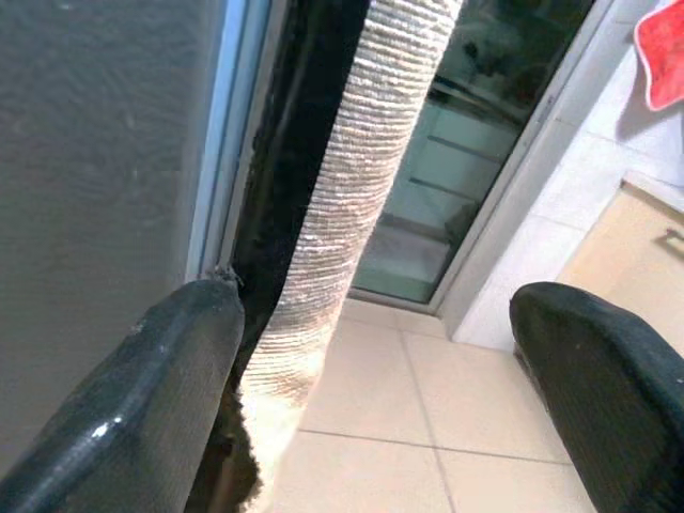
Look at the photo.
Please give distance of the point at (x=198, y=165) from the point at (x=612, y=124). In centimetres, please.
115 centimetres
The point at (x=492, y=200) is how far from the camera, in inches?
47 inches
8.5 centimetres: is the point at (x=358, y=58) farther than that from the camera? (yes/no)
No
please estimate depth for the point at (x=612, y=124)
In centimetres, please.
99 centimetres
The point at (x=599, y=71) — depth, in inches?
38 inches
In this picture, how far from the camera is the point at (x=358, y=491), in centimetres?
90 centimetres
